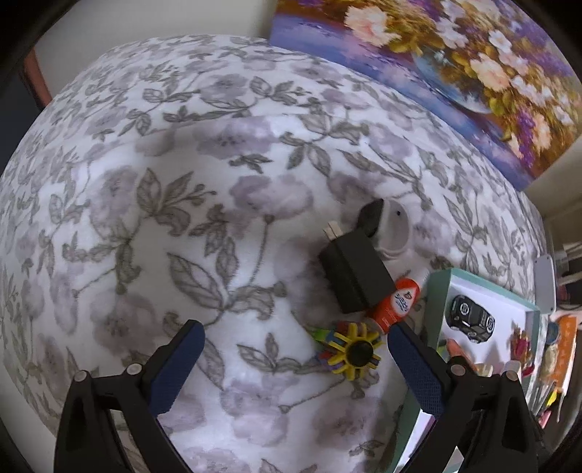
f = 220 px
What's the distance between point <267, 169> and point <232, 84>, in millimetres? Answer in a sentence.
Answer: The direct distance between point <267, 169> and point <232, 84> works out to 149 mm.
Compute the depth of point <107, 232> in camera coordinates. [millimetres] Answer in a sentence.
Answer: The z-distance from the camera to point <107, 232> is 147 mm.
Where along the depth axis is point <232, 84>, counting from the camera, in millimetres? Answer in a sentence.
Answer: Relative to the camera, point <232, 84> sits at a depth of 211 mm.
